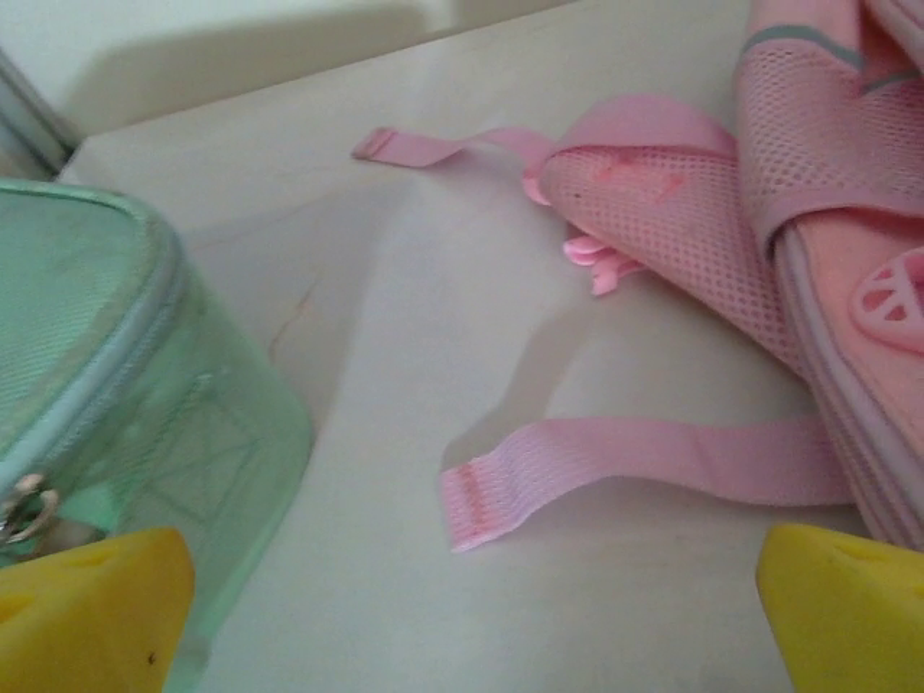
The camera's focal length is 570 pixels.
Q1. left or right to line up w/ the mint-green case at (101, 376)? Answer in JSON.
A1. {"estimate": "left"}

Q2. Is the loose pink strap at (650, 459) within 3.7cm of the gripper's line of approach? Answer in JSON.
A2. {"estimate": false}

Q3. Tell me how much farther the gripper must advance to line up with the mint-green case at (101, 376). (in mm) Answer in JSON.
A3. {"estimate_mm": 40}

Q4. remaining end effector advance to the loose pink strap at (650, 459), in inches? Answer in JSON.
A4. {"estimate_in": 2.4}

